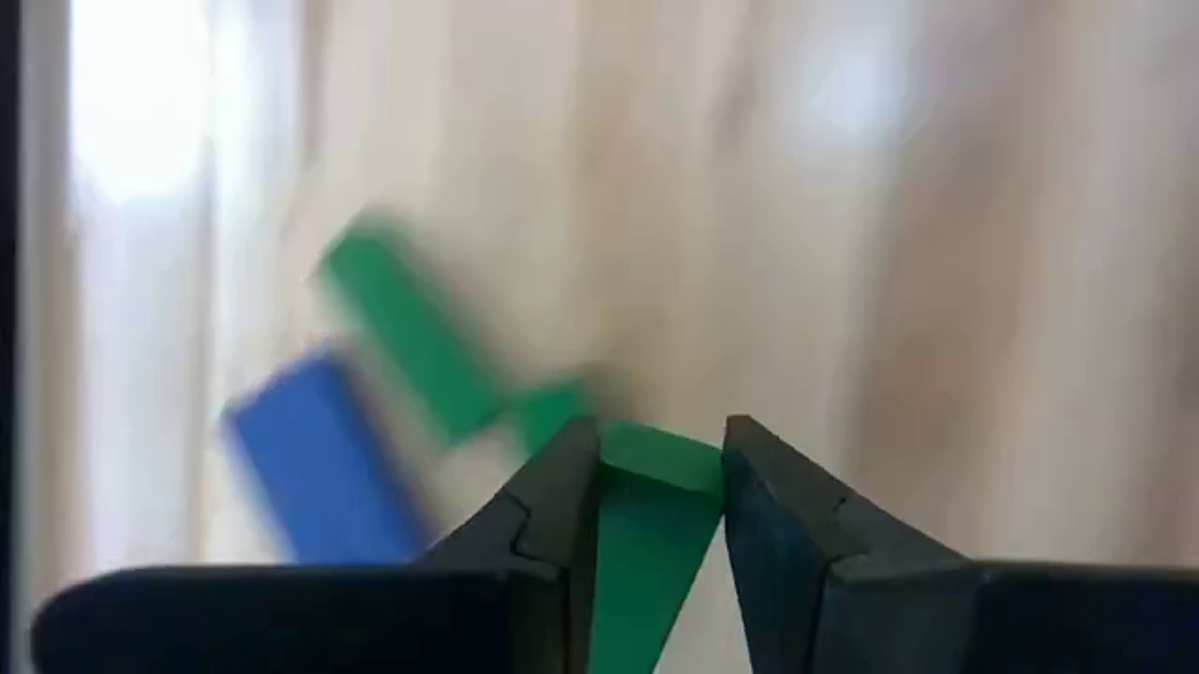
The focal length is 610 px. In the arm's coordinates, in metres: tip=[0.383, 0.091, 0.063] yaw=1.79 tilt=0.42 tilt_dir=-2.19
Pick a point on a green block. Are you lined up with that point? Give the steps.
Green block: at (645, 534)
Going straight down, the gripper lands at: (659, 448)
Error right in the picture ≈ -0.001 m
Error up in the picture ≈ -0.012 m
Picture right, in the arm's axes = (cos(yaw), sin(yaw)) = (cos(1.79), sin(1.79)) = (-0.217, 0.976)
Picture up, in the arm's axes = (-sin(yaw), cos(yaw)) = (-0.976, -0.217)
Move = error right * picture right + error up * picture up = -0.001 * (-0.217, 0.976) + (-0.012) * (-0.976, -0.217) = (0.012, 0.002) m
Goal = tip + move = (0.383, 0.091) + (0.012, 0.002) = (0.395, 0.093) m
Distance to move = sqrt(0.012^2 + 0.002^2) = 0.012 m
Lined up (within 0.02 m)? 0.012 < 0.02, so yes
